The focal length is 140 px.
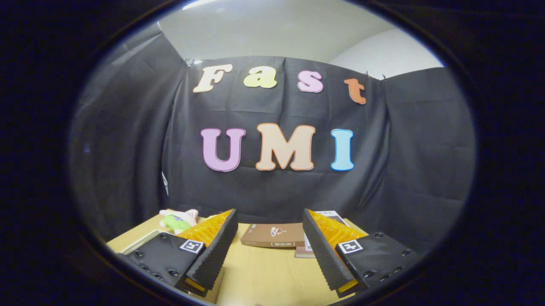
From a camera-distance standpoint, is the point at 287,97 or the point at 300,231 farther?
the point at 287,97

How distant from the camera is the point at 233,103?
84.6 centimetres

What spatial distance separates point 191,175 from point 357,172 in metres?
1.141

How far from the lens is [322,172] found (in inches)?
34.24

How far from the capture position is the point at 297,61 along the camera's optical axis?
2.852ft

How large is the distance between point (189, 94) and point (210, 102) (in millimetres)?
227

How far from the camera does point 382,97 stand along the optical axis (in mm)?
848

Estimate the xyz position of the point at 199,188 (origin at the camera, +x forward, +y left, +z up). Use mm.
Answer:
(833, 520, -235)

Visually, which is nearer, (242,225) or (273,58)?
(242,225)

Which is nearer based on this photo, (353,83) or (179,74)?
(179,74)

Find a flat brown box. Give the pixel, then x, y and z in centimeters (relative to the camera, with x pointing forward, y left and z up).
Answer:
[272,235], at (51.0, 1.2, -37.5)

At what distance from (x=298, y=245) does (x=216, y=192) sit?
0.640m

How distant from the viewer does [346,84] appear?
0.877 meters

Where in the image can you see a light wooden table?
(259, 267)

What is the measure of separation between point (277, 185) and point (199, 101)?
0.879m

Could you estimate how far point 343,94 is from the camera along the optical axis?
0.874 m

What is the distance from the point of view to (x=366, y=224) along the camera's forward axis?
83.9cm

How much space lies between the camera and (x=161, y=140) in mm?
731

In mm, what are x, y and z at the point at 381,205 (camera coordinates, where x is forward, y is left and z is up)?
(824, -854, -440)
